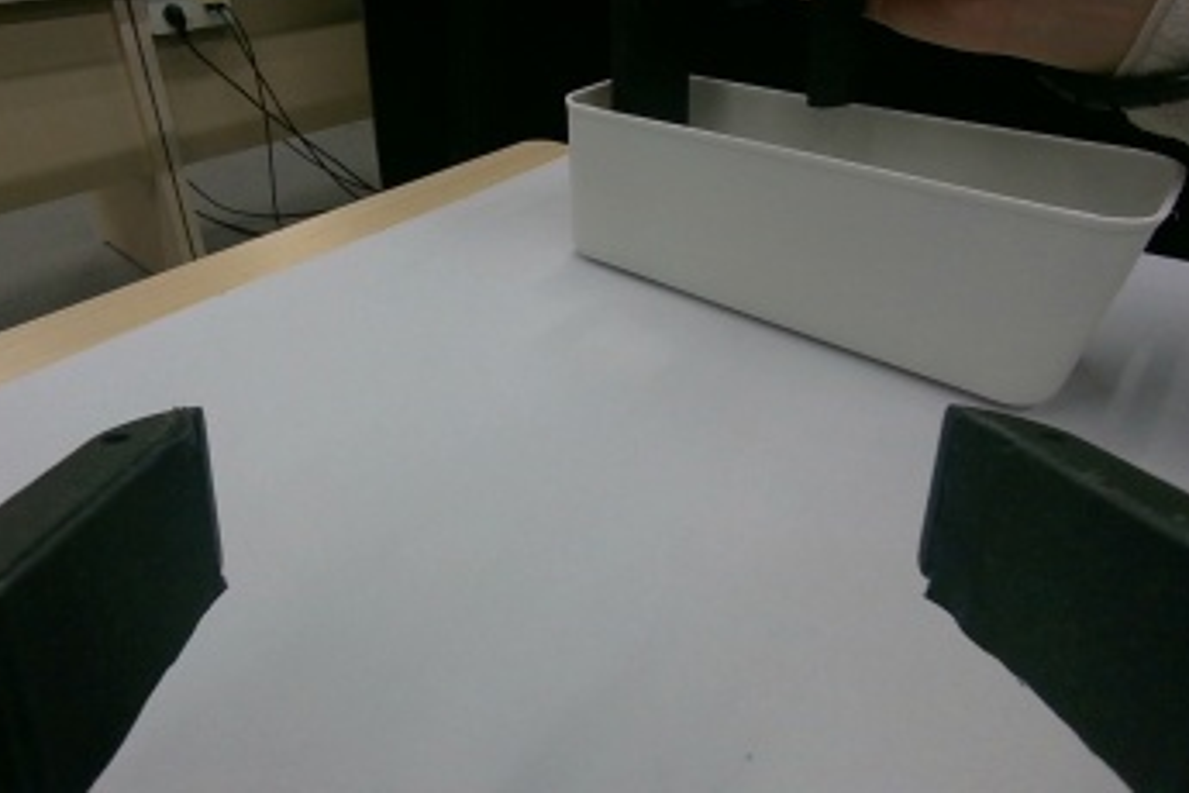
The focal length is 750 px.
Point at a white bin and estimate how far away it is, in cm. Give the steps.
Location: (846, 260)
Endpoints: (575, 194), (1122, 285)
Size in the image = √((1122 − 575)² + (285 − 194)²) = 555 px
Physical size ≈ 25.7 cm
Depth = focal length × physical size / size in the image = 750 × 25.7 / 555 = 34.7 cm
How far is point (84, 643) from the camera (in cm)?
6.6
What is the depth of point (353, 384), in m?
0.356
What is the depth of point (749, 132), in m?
0.451
